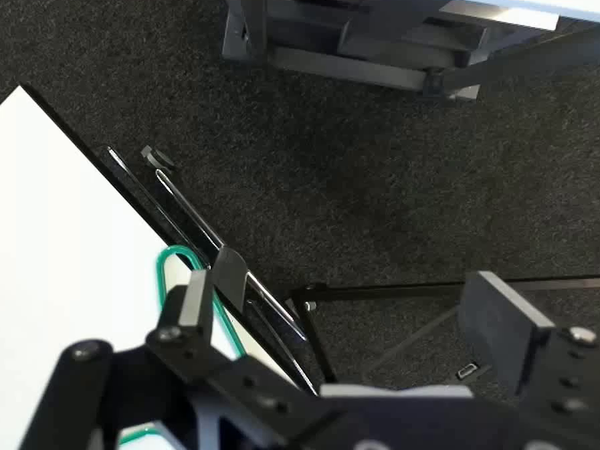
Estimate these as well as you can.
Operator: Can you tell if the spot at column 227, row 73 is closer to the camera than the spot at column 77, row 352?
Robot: no
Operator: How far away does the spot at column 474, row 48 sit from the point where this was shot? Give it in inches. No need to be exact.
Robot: about 43 in
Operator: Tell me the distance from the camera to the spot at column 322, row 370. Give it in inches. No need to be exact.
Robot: about 47 in
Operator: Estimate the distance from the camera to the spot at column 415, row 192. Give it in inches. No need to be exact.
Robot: about 50 in
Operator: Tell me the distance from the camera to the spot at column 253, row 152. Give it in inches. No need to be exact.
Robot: about 47 in
